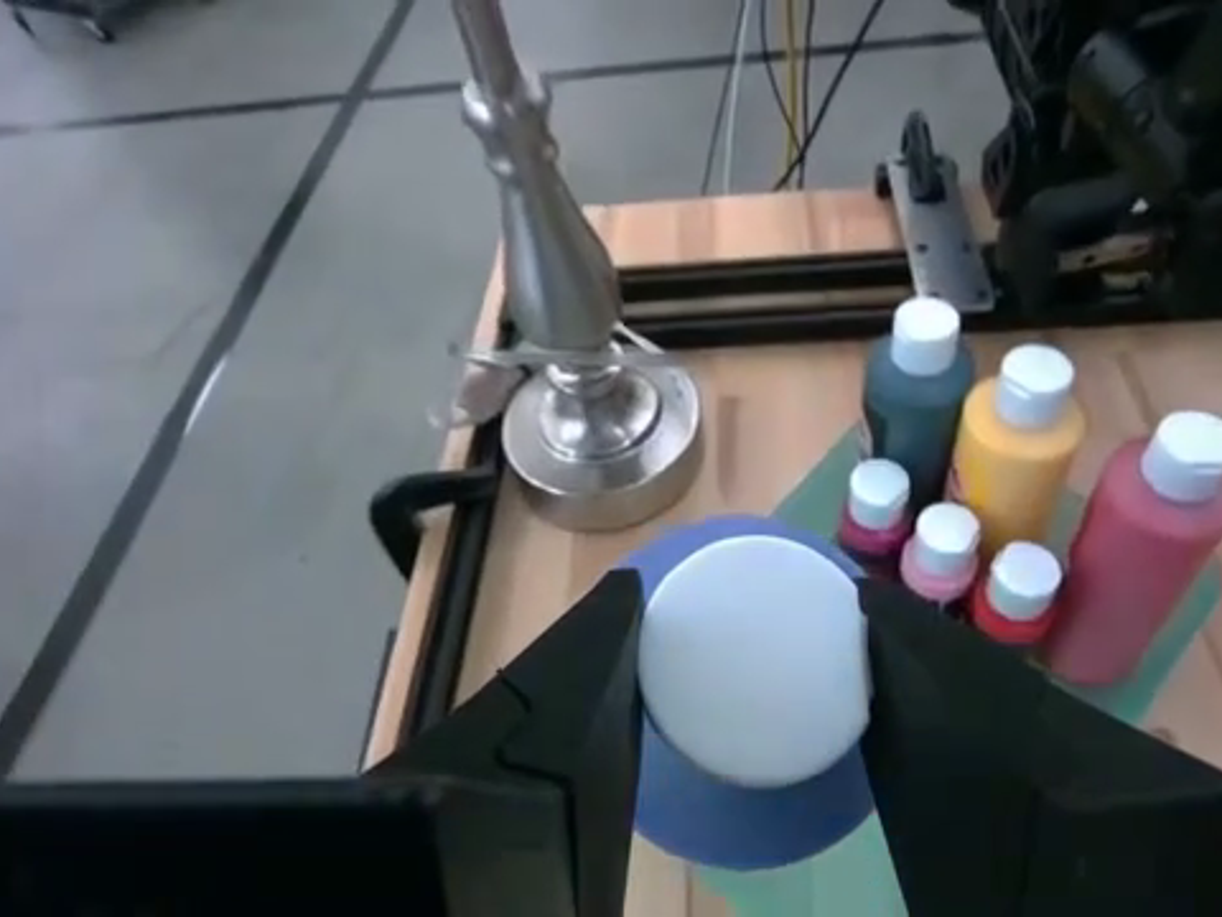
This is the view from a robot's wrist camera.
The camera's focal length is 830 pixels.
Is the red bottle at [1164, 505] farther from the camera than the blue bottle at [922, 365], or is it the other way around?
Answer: The blue bottle sits farther back.
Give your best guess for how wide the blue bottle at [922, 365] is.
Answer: Maybe 1.7 in.
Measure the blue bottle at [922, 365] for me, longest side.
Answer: About 2.9 in, I think.
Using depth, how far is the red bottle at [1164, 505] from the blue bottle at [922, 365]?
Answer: They're about 4.3 in apart.
